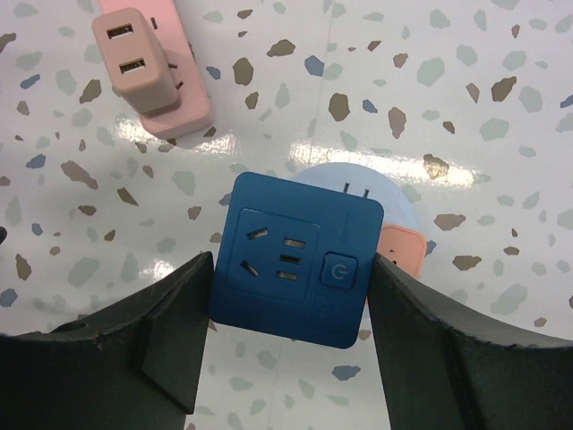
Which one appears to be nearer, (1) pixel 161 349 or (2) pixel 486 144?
(1) pixel 161 349

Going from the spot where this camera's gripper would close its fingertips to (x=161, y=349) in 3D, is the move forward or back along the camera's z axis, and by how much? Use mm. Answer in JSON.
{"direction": "back", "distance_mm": 61}

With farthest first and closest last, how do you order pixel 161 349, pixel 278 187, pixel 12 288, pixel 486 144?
pixel 12 288 → pixel 486 144 → pixel 278 187 → pixel 161 349

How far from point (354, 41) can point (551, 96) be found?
0.138 meters

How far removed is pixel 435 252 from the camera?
9.57 inches

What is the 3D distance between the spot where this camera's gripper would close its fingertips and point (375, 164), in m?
0.123

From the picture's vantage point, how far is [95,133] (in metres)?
0.251

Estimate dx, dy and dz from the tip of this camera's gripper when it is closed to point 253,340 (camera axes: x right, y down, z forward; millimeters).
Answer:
(-27, 68, 103)

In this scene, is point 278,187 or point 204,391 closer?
point 278,187

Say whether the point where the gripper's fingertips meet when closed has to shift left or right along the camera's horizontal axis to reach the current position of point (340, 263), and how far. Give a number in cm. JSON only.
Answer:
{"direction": "right", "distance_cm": 1.9}

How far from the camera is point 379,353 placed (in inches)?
4.96

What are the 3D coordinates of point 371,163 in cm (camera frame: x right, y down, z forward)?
(5.3, -3.9, 24.3)

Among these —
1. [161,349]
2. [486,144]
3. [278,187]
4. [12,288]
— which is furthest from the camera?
[12,288]

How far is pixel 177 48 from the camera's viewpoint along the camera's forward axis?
0.715 feet

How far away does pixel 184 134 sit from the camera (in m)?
0.248

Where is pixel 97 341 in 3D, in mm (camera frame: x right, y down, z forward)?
(-34, 21, 61)

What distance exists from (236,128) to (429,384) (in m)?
0.208

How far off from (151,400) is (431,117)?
0.759 ft

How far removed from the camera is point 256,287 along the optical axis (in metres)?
0.133

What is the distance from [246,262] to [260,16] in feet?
0.626

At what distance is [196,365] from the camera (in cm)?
11.9

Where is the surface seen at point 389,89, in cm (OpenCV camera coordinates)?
(6.5, -9.0, 24.0)

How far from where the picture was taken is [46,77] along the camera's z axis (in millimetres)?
251

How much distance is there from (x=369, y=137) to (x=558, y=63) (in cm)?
13.5

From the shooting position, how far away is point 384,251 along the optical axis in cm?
17.3

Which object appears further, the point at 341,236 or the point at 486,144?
the point at 486,144

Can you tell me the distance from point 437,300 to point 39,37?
0.311 metres
